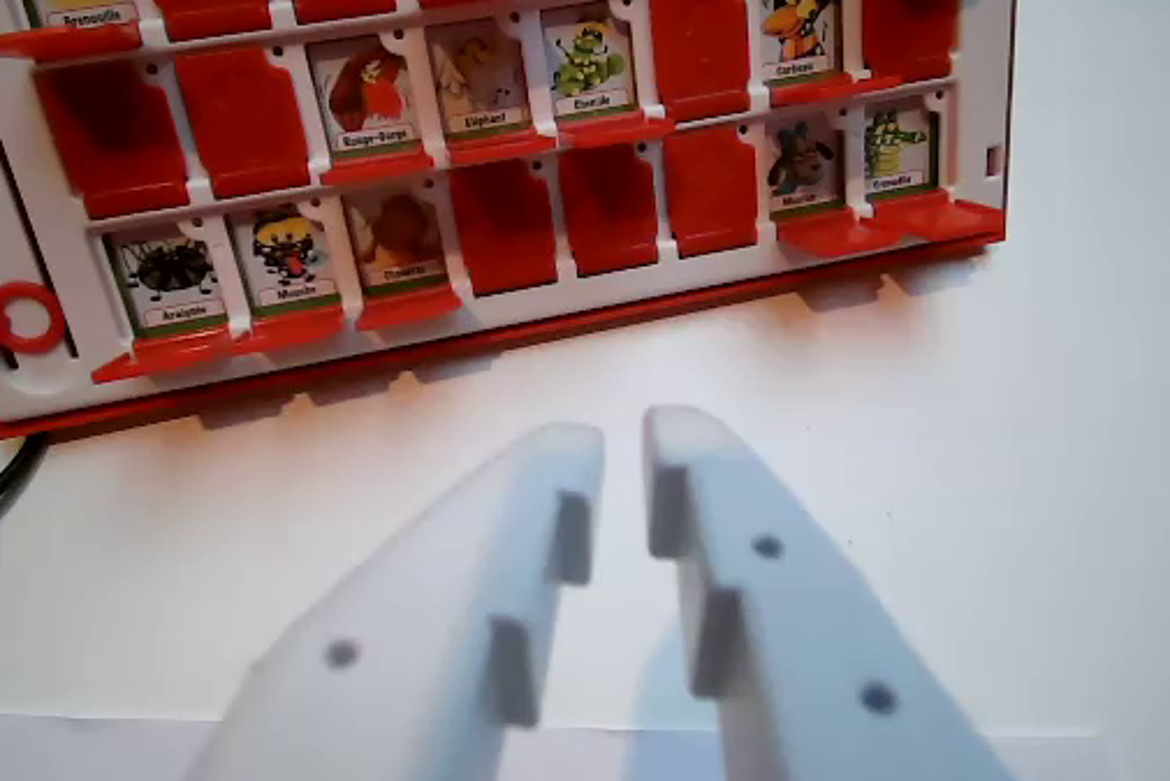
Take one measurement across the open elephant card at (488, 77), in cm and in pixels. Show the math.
Real size ≈ 2.5 cm
Edge pixels: (435, 86), (524, 72)
Size in pixels = sqrt((524 - 435)^2 + (86 - 72)^2) = 90 px
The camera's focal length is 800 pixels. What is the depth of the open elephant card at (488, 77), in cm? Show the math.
Depth = focal length * real size / size in pixels = 800 * 2.5 / 90 = 22.2 cm
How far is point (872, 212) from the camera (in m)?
0.248
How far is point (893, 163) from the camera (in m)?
0.250
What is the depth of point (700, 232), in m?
0.240
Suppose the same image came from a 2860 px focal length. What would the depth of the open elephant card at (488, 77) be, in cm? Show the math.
Depth = focal length * real size / size in pixels = 2860 * 2.5 / 90 = 79.4 cm
